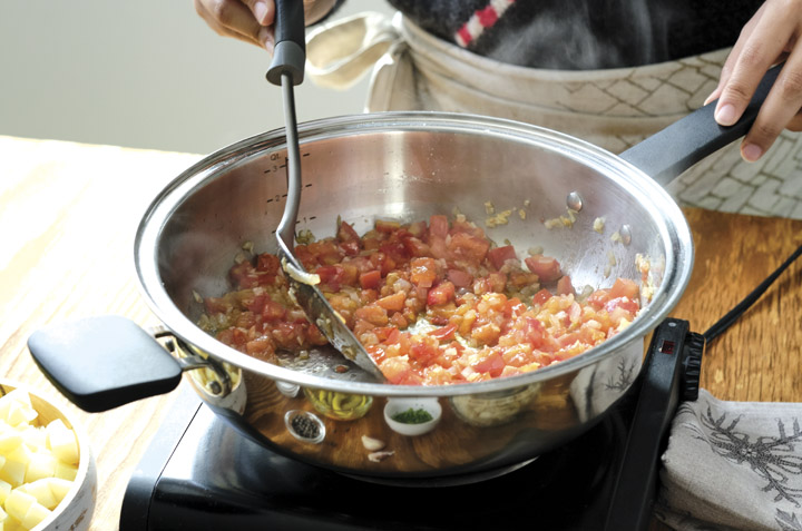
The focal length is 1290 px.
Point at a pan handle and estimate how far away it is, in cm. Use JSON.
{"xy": [108, 362], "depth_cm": 62.4}
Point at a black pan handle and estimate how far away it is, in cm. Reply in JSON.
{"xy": [694, 137], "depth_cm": 77.7}
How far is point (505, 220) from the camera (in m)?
0.906
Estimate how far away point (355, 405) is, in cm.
62.8
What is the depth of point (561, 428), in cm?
65.8
